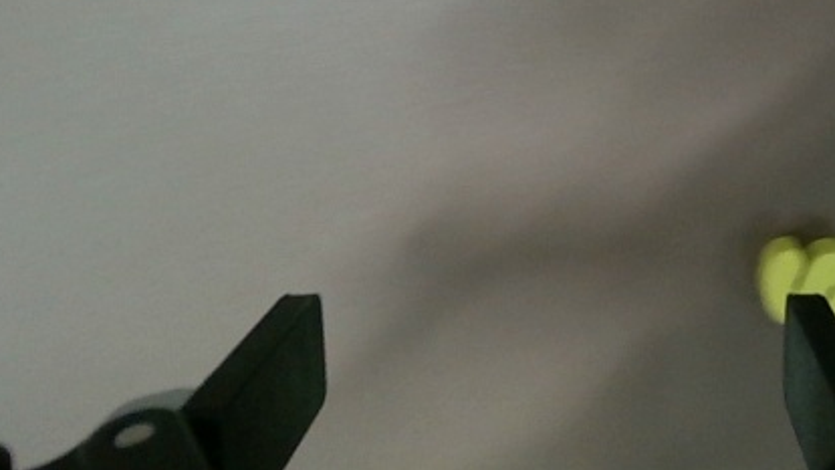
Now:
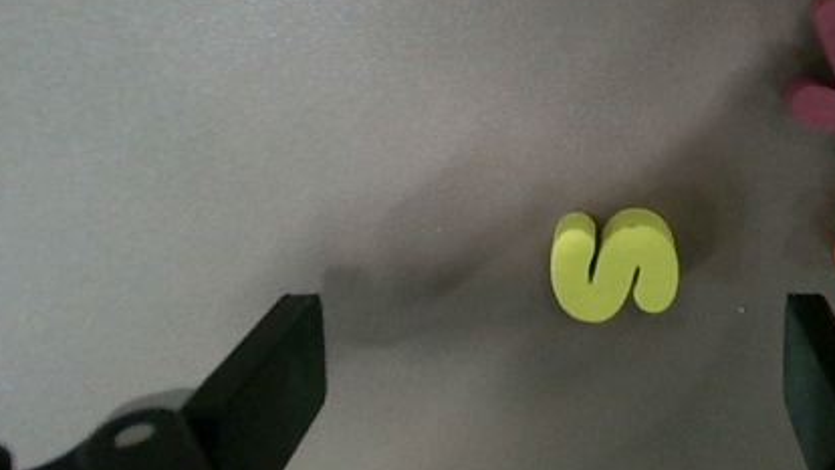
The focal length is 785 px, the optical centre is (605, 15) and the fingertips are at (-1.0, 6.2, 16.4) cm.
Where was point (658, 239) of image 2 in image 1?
out of view
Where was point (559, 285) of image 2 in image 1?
[768, 292]
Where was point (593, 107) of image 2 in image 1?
[803, 156]
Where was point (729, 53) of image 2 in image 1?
out of view
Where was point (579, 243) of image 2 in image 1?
[791, 261]
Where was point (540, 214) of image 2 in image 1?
[752, 233]
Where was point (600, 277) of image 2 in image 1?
[806, 289]
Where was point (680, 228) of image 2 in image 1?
out of view
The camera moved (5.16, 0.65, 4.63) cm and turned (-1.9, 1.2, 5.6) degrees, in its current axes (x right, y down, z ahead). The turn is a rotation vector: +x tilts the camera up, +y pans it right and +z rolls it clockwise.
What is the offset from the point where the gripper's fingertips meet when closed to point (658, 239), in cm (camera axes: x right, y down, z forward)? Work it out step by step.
In image 1: out of view, so can't triangulate
Depth by eye ≈ 14.7 cm
Right of the camera = (x − centre x) × depth ÷ focal length = (658 − 605) × 14.7 ÷ 785 = 1.0 cm
Down from the camera = (y − centre y) × depth ÷ focal length = (239 − 15) × 14.7 ÷ 785 = 4.2 cm
From the fingertips = (right, down, depth) − fingertips = (1.0, 4.2, 14.7) − (-1.0, 6.2, 16.4) = (2.0, -2.0, -1.7) cm
Between the fingers? no
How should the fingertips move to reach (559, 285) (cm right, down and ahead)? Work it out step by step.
In image 1: (768, 292)
Lens distortion: small
With the camera's turn undone = (768, 292) rotated by (1.9, -1.2, -5.6) degrees = (774, 246)
Parallax in x = 774 − 559 = 215 px
Pixels from centre = 774 − 605 = 169 px
Depth = (focal length × move right − pixels from centre × move ahead) ÷ parallax = (785 × 5.16 − 169 × 4.63) ÷ 215 = (4050.6 − 782.47) ÷ 215 = 3268.13 ÷ 215 = 15.2 cm
Right of the camera = (x − centre x) × depth ÷ focal length = (559 − 605) × 15.2 ÷ 785 = -0.9 cm
Down from the camera = (y − centre y) × depth ÷ focal length = (285 − 15) × 15.2 ÷ 785 = 5.2 cm
From the fingertips = (right, down, depth) − fingertips = (-0.9, 5.2, 15.2) − (-1.0, 6.2, 16.4) = (0.1, -1.0, -1.2) cm
Between the fingers? maybe
